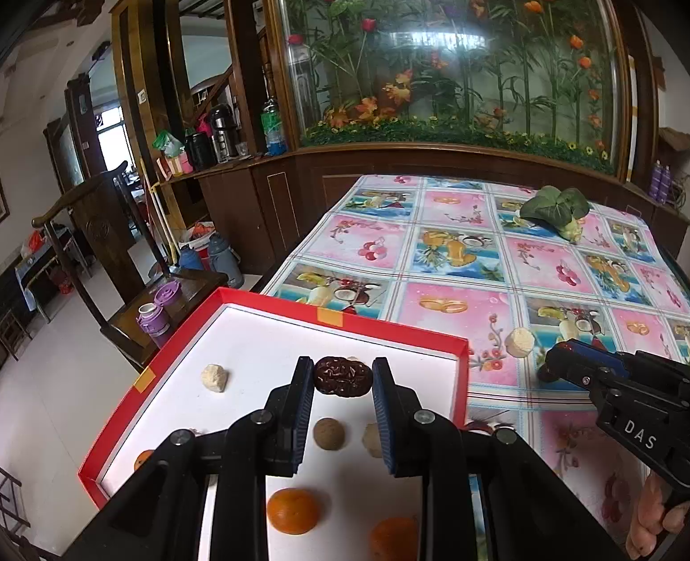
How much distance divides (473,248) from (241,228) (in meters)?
1.468

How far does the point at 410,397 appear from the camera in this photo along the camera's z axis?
9.1 cm

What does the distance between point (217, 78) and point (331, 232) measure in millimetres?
1932

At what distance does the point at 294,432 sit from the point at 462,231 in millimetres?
417

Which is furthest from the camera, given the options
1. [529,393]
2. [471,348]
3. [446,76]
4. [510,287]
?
[446,76]

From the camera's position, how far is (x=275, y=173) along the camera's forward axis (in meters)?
1.363

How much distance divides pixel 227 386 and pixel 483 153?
130.4 centimetres

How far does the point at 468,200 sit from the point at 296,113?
1163mm

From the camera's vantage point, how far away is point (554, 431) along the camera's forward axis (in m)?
0.150

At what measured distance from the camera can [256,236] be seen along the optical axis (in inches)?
61.47

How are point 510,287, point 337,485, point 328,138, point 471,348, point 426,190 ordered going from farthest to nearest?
point 328,138
point 426,190
point 510,287
point 471,348
point 337,485

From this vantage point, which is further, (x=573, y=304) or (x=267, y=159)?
(x=267, y=159)

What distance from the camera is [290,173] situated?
4.569 ft

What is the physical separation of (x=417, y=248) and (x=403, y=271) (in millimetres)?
59

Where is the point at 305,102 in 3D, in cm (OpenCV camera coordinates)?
(-20.7, -95.2, 123.2)

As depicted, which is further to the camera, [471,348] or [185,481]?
[471,348]

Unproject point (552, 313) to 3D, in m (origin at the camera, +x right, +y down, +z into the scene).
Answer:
(0.240, 0.035, 0.250)

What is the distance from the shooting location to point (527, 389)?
190 mm

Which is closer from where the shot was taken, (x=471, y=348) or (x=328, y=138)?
(x=471, y=348)

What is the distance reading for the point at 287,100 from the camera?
1.179m

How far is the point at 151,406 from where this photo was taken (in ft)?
0.634

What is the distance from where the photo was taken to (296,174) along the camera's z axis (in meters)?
1.411

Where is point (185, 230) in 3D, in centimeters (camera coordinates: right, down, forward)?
(-121.4, -39.3, 181.9)
